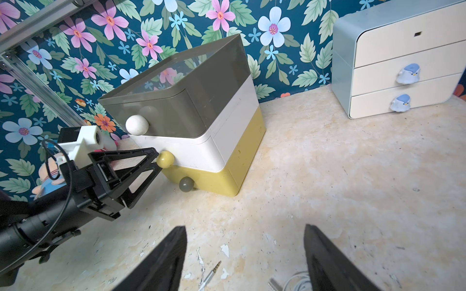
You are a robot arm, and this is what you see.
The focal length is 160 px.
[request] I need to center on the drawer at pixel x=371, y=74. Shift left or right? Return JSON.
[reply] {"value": "right"}
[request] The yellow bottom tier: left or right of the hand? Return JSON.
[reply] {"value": "left"}
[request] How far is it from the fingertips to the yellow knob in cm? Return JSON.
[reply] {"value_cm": 22.3}
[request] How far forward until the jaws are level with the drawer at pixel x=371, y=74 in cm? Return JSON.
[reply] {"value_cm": 26.2}
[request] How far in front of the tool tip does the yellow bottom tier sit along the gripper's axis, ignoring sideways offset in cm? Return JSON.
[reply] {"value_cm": 16.3}
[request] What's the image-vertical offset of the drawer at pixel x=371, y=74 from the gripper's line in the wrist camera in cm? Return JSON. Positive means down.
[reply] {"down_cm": -5.7}
